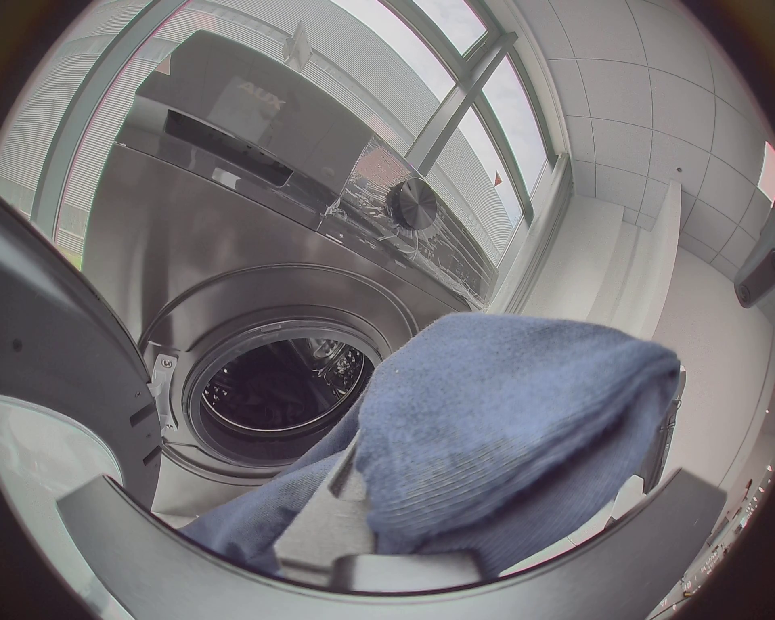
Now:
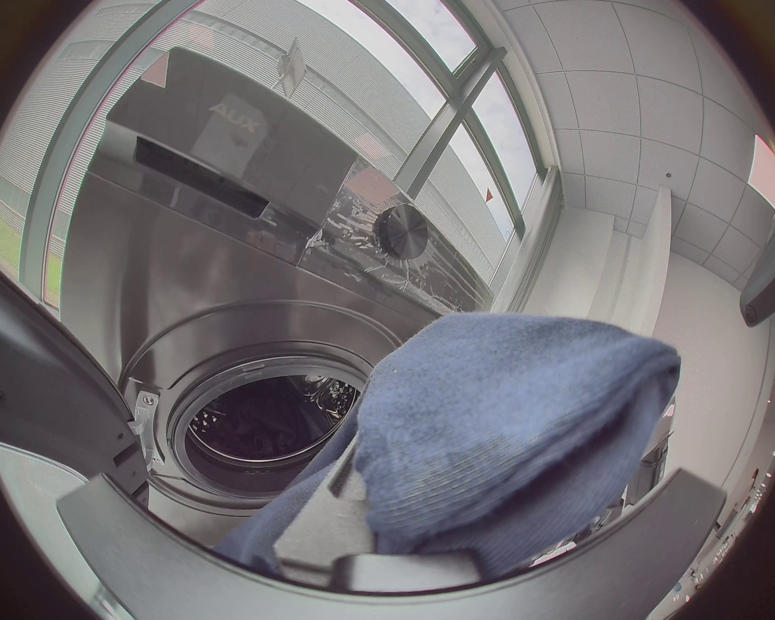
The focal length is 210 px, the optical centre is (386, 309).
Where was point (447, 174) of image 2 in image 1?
[455, 158]
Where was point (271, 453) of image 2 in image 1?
[280, 424]
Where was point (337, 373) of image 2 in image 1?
[349, 338]
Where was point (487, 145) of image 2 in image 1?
[496, 130]
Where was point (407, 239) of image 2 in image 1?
[417, 211]
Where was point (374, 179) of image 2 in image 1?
[388, 154]
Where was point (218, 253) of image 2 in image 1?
[244, 217]
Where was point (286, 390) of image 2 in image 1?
[295, 365]
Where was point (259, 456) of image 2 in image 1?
[269, 426]
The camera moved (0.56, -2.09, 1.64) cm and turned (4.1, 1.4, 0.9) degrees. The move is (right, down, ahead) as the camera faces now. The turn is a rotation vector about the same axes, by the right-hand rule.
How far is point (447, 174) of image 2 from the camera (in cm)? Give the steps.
Same point in image 1: (455, 158)
Lens distortion: too large to triangulate
Depth by eye ~ 118.7 cm
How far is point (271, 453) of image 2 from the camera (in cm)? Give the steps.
Same point in image 1: (280, 424)
Lens distortion: too large to triangulate
Depth by eye ~ 35.0 cm
